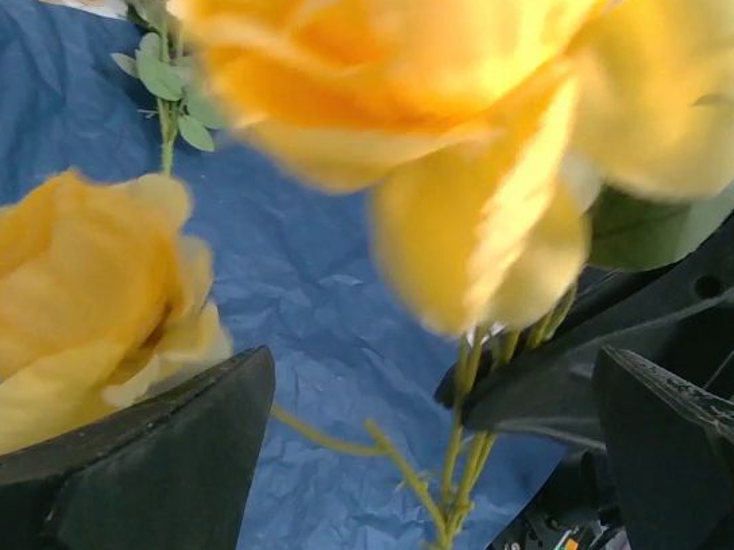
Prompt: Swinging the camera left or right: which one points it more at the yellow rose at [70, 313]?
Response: Left

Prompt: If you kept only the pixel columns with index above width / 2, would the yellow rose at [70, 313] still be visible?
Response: No

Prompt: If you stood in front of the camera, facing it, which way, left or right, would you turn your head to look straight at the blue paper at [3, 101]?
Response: Right

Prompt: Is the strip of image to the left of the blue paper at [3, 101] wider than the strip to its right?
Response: No

